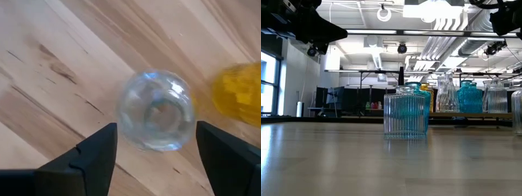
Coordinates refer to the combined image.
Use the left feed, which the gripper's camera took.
which is deeper point (28, 119) or point (88, 186)
=> Point (28, 119).
Length of the straight line joining point (28, 119) and point (23, 98)?
=> 0.023 meters.
Camera-to-point (171, 31) range?
=> 0.197 meters.
Point (28, 138): more than 0.084 meters from the lens or not? (Y/N)
=> Y.
Compare the depth of point (74, 161) and point (23, 98); which is closer to the camera?
=> Point (74, 161).
How far does point (239, 38) lie from the point of view of this shot?
=> 0.202 meters.
